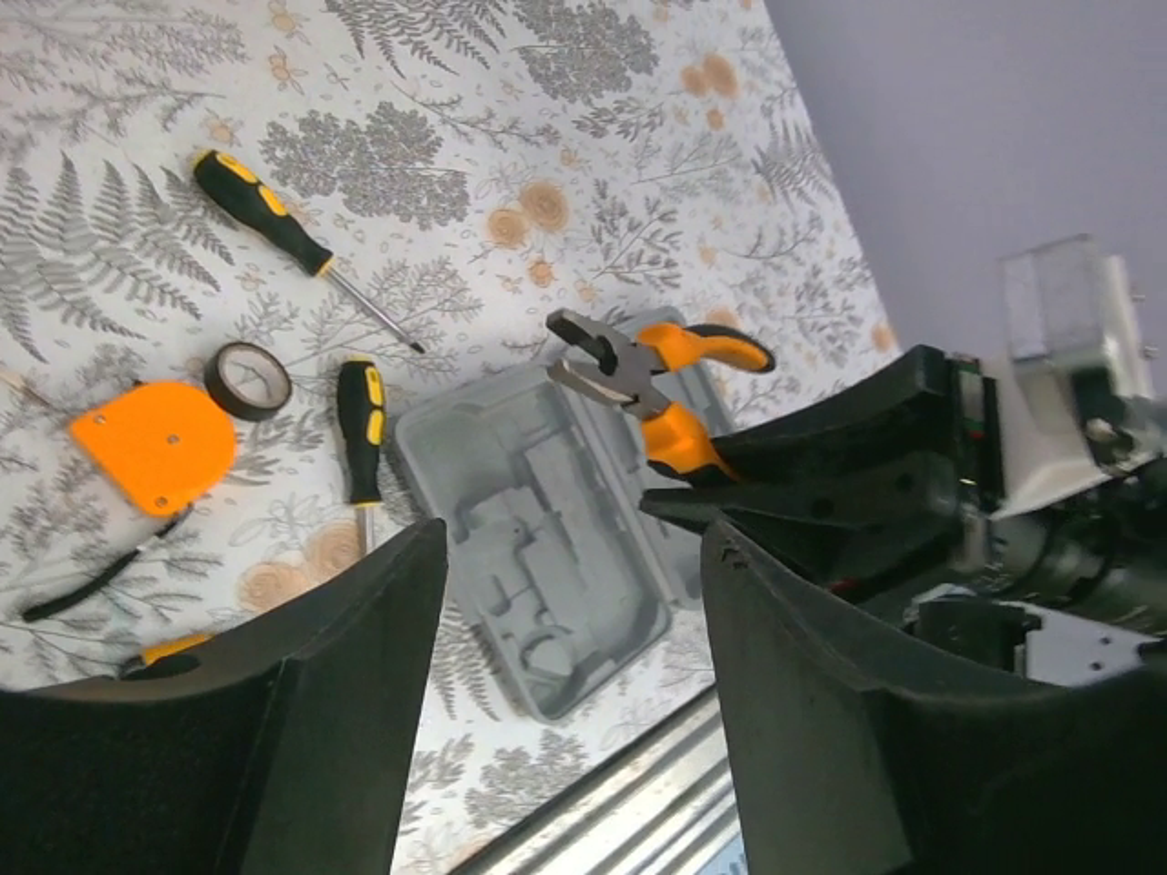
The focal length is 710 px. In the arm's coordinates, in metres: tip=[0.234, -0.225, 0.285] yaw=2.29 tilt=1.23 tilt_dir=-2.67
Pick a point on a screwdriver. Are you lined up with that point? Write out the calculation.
Screwdriver: pixel (228, 183)
Where the gripper would land if lowered straight down: (278, 600)
Gap right in the picture ≈ -0.055 m
Gap up in the picture ≈ 0.215 m
Picture right, in the arm's axes = (cos(yaw), sin(yaw)) = (cos(2.29), sin(2.29)) = (-0.659, 0.752)
Picture up, in the arm's axes = (-sin(yaw), cos(yaw)) = (-0.752, -0.659)
Move = gap right · picture right + gap up · picture up = -0.055 · (-0.659, 0.752) + 0.215 · (-0.752, -0.659) = (-0.125, -0.183) m
Target = tip + move = (0.234, -0.225) + (-0.125, -0.183) = (0.109, -0.408) m
Distance to move = √((-0.125)² + (-0.183)²) = 0.222 m
Lined up (within 0.02 m)? 0.222 ≥ 0.02, so no
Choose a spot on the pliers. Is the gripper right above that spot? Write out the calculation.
Pliers: pixel (617, 381)
Where the gripper would land if lowered straight down: (278, 600)
Gap right in the picture ≈ 0.063 m
Gap up in the picture ≈ 0.069 m
Picture right, in the arm's axes = (cos(yaw), sin(yaw)) = (cos(2.29), sin(2.29)) = (-0.659, 0.752)
Picture up, in the arm's axes = (-sin(yaw), cos(yaw)) = (-0.752, -0.659)
Move = gap right · picture right + gap up · picture up = 0.063 · (-0.659, 0.752) + 0.069 · (-0.752, -0.659) = (-0.093, 0.002) m
Target = tip + move = (0.234, -0.225) + (-0.093, 0.002) = (0.141, -0.223) m
Distance to move = √((-0.093)² + 0.002²) = 0.093 m
Lined up (within 0.02 m)? 0.093 ≥ 0.02, so no
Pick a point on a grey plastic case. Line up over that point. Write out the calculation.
Grey plastic case: pixel (533, 473)
Where the gripper would land if lowered straight down: (278, 600)
Gap right in the picture ≈ 0.138 m
Gap up in the picture ≈ 0.084 m
Picture right, in the arm's axes = (cos(yaw), sin(yaw)) = (cos(2.29), sin(2.29)) = (-0.659, 0.752)
Picture up, in the arm's axes = (-sin(yaw), cos(yaw)) = (-0.752, -0.659)
Move = gap right · picture right + gap up · picture up = 0.138 · (-0.659, 0.752) + 0.084 · (-0.752, -0.659) = (-0.154, 0.048) m
Target = tip + move = (0.234, -0.225) + (-0.154, 0.048) = (0.080, -0.177) m
Distance to move = √((-0.154)² + 0.048²) = 0.161 m
Lined up before moving (within 0.02 m)? 0.161 ≥ 0.02, so no
